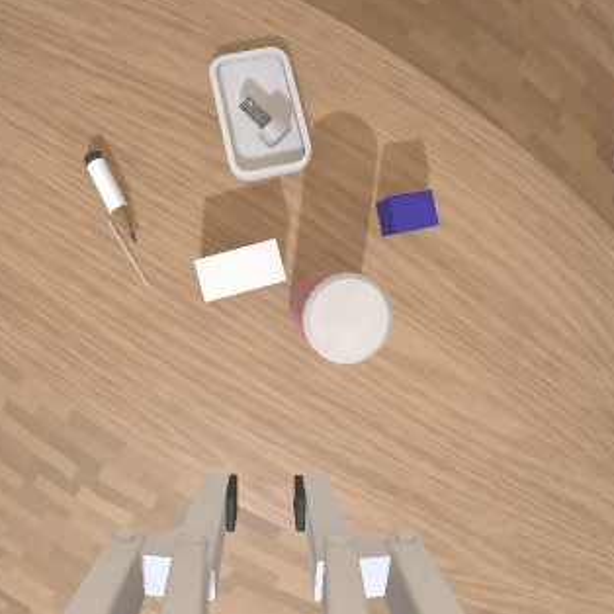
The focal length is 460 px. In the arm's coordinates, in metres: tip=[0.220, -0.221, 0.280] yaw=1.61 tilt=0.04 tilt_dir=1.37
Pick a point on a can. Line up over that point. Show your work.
Can: pixel (341, 315)
Going straight down, the gripper lands at: (253, 340)
Gap right in the image: about 0.060 m
Gap up in the image: about 0.036 m
Image right, in the arm's axes = (cos(yaw), sin(yaw)) = (cos(1.61), sin(1.61)) = (-0.039, 0.999)
Image up, in the arm's axes = (-sin(yaw), cos(yaw)) = (-0.999, -0.039)
Move = gap right * image right + gap up * image up = 0.060 * (-0.039, 0.999) + 0.036 * (-0.999, -0.039) = (-0.038, 0.059) m
Goal = tip + move = (0.220, -0.221) + (-0.038, 0.059) = (0.182, -0.162) m
Length of the move = sqrt((-0.038)^2 + 0.059^2) = 0.070 m
Lined up already (within 0.02 m)? 0.070 >= 0.02, so no
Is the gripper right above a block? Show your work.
Block: pixel (239, 270)
Going straight down, the gripper lands at: (253, 340)
Gap right in the image: about -0.012 m
Gap up in the image: about 0.068 m
Image right, in the arm's axes = (cos(yaw), sin(yaw)) = (cos(1.61), sin(1.61)) = (-0.039, 0.999)
Image up, in the arm's axes = (-sin(yaw), cos(yaw)) = (-0.999, -0.039)
Move = gap right * image right + gap up * image up = -0.012 * (-0.039, 0.999) + 0.068 * (-0.999, -0.039) = (-0.067, -0.015) m
Goal = tip + move = (0.220, -0.221) + (-0.067, -0.015) = (0.153, -0.236) m
Length of the move = sqrt((-0.067)^2 + (-0.015)^2) = 0.069 m
Lined up (within 0.02 m)? 0.069 >= 0.02, so no
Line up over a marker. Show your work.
Marker: pixel (110, 190)
Going straight down, the gripper lands at: (253, 340)
Gap right in the image: about -0.136 m
Gap up in the image: about 0.145 m
Image right, in the arm's axes = (cos(yaw), sin(yaw)) = (cos(1.61), sin(1.61)) = (-0.039, 0.999)
Image up, in the arm's axes = (-sin(yaw), cos(yaw)) = (-0.999, -0.039)
Move = gap right * image right + gap up * image up = -0.136 * (-0.039, 0.999) + 0.145 * (-0.999, -0.039) = (-0.140, -0.142) m
Goal = tip + move = (0.220, -0.221) + (-0.140, -0.142) = (0.080, -0.363) m
Length of the move = sqrt((-0.140)^2 + (-0.142)^2) = 0.199 m
Lined up already (within 0.02 m)? 0.199 >= 0.02, so no
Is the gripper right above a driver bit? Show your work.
Driver bit: pixel (128, 253)
Going straight down, the gripper lands at: (253, 340)
Gap right in the image: about -0.122 m
Gap up in the image: about 0.086 m
Image right, in the arm's axes = (cos(yaw), sin(yaw)) = (cos(1.61), sin(1.61)) = (-0.039, 0.999)
Image up, in the arm's axes = (-sin(yaw), cos(yaw)) = (-0.999, -0.039)
Move = gap right * image right + gap up * image up = -0.122 * (-0.039, 0.999) + 0.086 * (-0.999, -0.039) = (-0.081, -0.125) m
Goal = tip + move = (0.220, -0.221) + (-0.081, -0.125) = (0.139, -0.346) m
Length of the move = sqrt((-0.081)^2 + (-0.125)^2) = 0.149 m
Lined up (within 0.02 m)? 0.149 >= 0.02, so no
